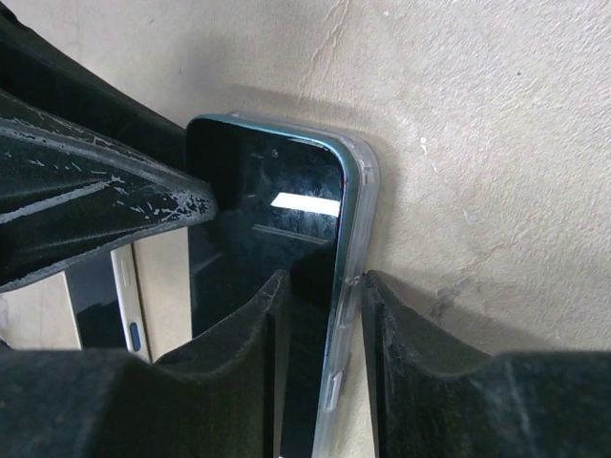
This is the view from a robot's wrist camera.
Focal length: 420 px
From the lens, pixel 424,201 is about 133 mm away.
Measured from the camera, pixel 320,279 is 145 mm away.
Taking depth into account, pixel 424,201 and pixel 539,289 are 43 mm apart.
